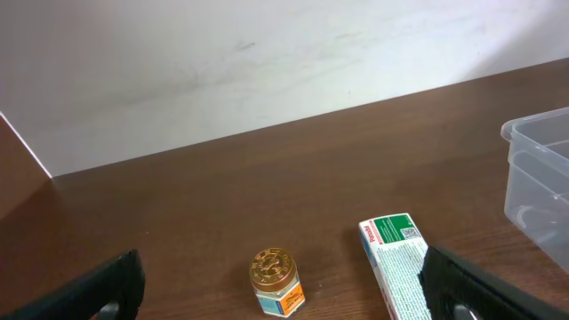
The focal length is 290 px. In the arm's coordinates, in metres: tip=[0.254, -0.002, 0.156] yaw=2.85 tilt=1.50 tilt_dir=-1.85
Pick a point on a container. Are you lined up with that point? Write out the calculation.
Container: at (536, 133)
Where the gripper would land, going straight down: below the picture
Error right in the picture ≈ 0.215 m
Error up in the picture ≈ 0.171 m
Picture right, in the arm's axes = (cos(yaw), sin(yaw)) = (cos(2.85), sin(2.85)) = (-0.958, 0.287)
Picture up, in the arm's axes = (-sin(yaw), cos(yaw)) = (-0.287, -0.958)
Move = error right * picture right + error up * picture up = 0.215 * (-0.958, 0.287) + 0.171 * (-0.287, -0.958) = (-0.255, -0.102) m
Target = tip + move = (0.254, -0.002) + (-0.255, -0.102) = (-0.001, -0.104) m
Length of the move = sqrt((-0.255)^2 + (-0.102)^2) = 0.275 m
Lined up (within 0.02 m)? 0.275 >= 0.02, so no
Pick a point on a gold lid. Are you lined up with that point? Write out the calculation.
Gold lid: at (273, 266)
Where the gripper would land, going straight down: below the picture
Error right in the picture ≈ -0.035 m
Error up in the picture ≈ 0.099 m
Picture right, in the arm's axes = (cos(yaw), sin(yaw)) = (cos(2.85), sin(2.85)) = (-0.958, 0.287)
Picture up, in the arm's axes = (-sin(yaw), cos(yaw)) = (-0.287, -0.958)
Move = error right * picture right + error up * picture up = -0.035 * (-0.958, 0.287) + 0.099 * (-0.287, -0.958) = (0.005, -0.105) m
Target = tip + move = (0.254, -0.002) + (0.005, -0.105) = (0.259, -0.107) m
Length of the move = sqrt(0.005^2 + (-0.105)^2) = 0.105 m
Lined up (within 0.02 m)? 0.105 >= 0.02, so no
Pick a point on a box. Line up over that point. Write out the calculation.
Box: at (396, 247)
Where the gripper would land, going straight down: below the picture
Error right in the picture ≈ 0.072 m
Error up in the picture ≈ 0.120 m
Picture right, in the arm's axes = (cos(yaw), sin(yaw)) = (cos(2.85), sin(2.85)) = (-0.958, 0.287)
Picture up, in the arm's axes = (-sin(yaw), cos(yaw)) = (-0.287, -0.958)
Move = error right * picture right + error up * picture up = 0.072 * (-0.958, 0.287) + 0.120 * (-0.287, -0.958) = (-0.103, -0.094) m
Target = tip + move = (0.254, -0.002) + (-0.103, -0.094) = (0.151, -0.096) m
Length of the move = sqrt((-0.103)^2 + (-0.094)^2) = 0.139 m
Lined up before moving (within 0.02 m)? 0.139 >= 0.02, so no
